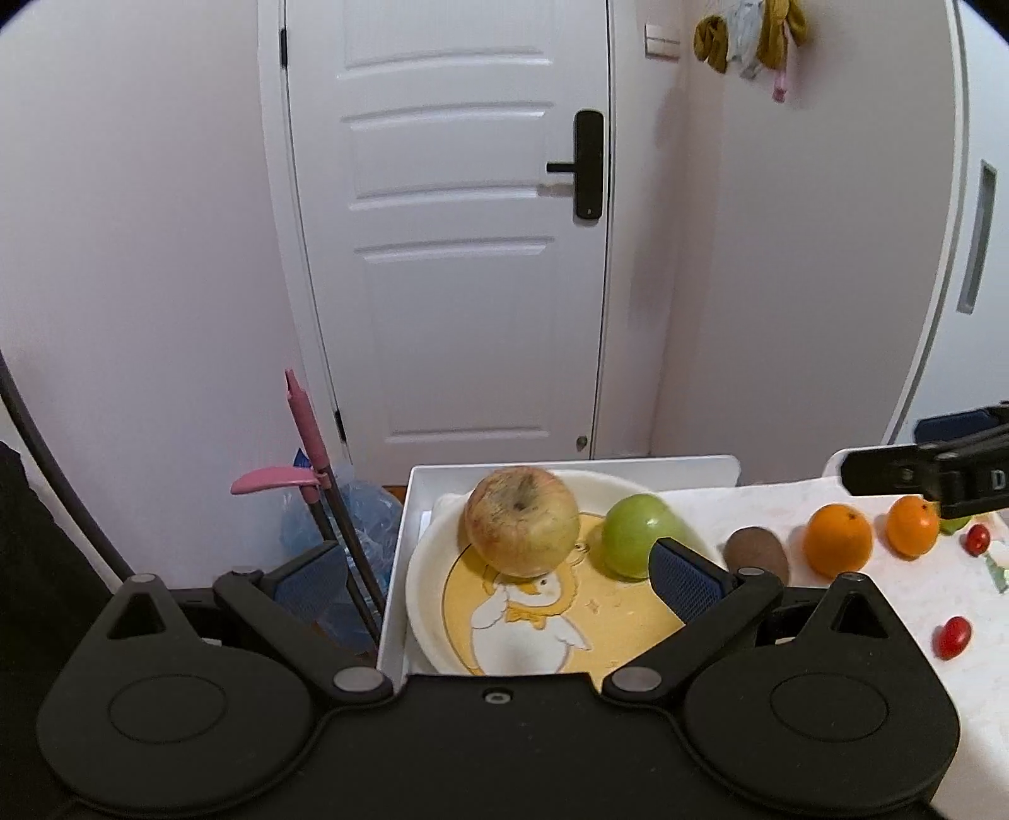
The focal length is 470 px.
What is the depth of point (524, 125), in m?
0.921
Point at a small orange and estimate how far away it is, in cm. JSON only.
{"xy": [839, 533], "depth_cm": 27.9}
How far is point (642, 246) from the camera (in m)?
1.095
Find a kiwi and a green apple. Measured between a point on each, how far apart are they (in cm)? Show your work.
Kiwi: at (751, 545), depth ~ 29.2 cm
Green apple: at (639, 519), depth ~ 29.0 cm
Difference across the image ~ 9.1 cm
Depth difference = 29.2 - 29.0 = 0.2 cm
Total distance = sqrt(difference across the image**2 + depth difference**2) = sqrt(9.1**2 + 0.2**2) = 9.1 cm
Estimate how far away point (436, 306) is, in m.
1.186
